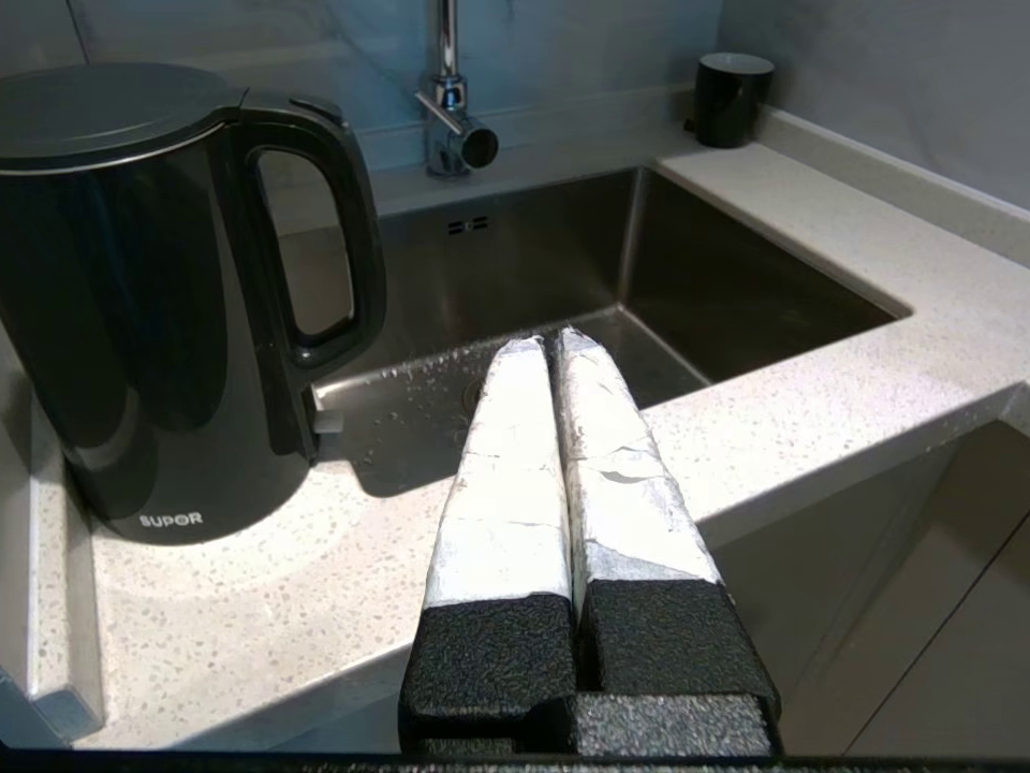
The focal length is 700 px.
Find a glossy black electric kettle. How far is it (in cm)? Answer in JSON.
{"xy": [119, 301], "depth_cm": 30.1}
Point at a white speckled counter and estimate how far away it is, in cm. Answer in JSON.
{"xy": [248, 600], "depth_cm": 37.7}
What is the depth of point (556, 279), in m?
0.80
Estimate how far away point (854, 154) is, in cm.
75.3
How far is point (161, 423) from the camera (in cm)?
34.9
